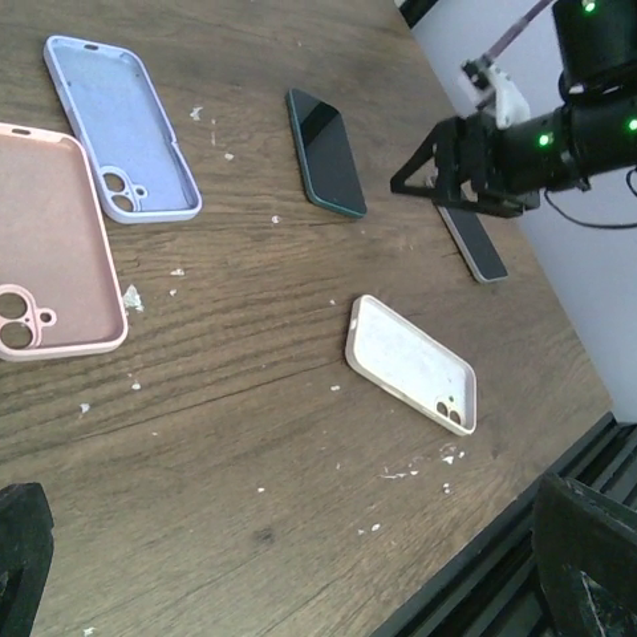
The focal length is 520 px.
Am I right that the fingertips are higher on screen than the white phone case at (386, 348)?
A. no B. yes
A

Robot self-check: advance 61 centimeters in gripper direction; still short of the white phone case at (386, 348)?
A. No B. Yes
A

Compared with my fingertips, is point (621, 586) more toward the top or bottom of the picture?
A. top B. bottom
B

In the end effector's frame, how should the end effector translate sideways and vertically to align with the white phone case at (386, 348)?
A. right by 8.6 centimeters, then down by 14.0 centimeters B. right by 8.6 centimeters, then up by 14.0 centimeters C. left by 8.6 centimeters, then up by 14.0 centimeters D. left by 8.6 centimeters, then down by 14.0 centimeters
A

